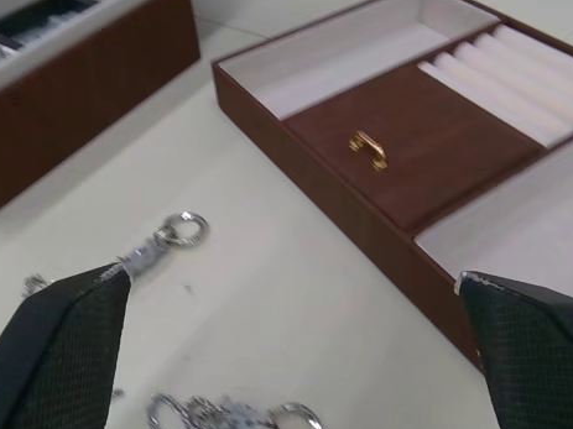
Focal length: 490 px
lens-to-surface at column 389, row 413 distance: 16.0 cm.
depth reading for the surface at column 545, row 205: 22.4 cm.
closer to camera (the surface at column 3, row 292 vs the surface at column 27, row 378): The surface at column 27, row 378.
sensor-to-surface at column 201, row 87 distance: 29.6 cm.
